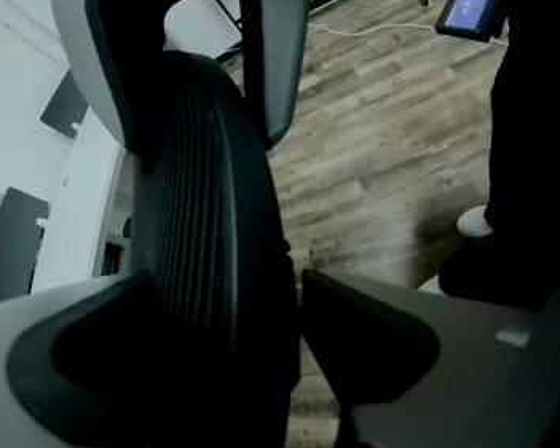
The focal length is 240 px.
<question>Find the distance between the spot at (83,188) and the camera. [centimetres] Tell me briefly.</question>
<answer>About 80.2 centimeters.</answer>
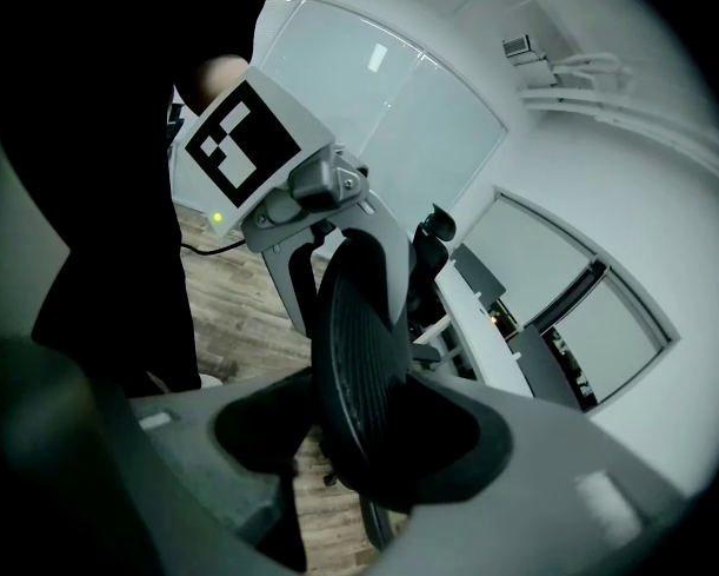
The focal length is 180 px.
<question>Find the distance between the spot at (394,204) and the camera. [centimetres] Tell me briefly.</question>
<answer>About 173.7 centimeters.</answer>
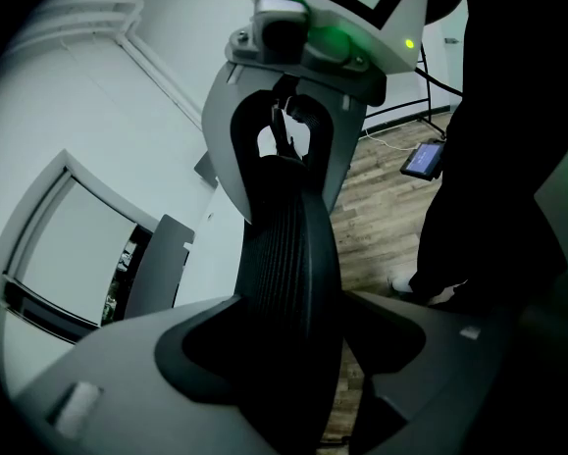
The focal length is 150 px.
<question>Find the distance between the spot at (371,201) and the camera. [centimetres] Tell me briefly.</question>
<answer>About 119.6 centimeters.</answer>
